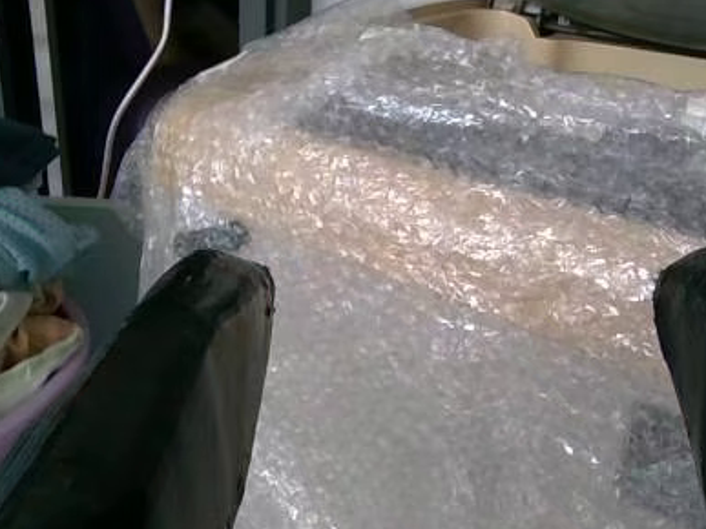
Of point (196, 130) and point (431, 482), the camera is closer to point (431, 482).
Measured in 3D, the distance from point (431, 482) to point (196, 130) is 0.220 metres.
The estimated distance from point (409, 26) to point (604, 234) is 0.166 metres.
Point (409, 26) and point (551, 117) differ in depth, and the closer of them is point (551, 117).
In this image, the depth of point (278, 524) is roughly 0.403 metres.
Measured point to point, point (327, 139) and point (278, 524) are 0.206 metres apart.
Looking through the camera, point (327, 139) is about 0.343 metres away.
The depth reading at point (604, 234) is 0.265 metres.
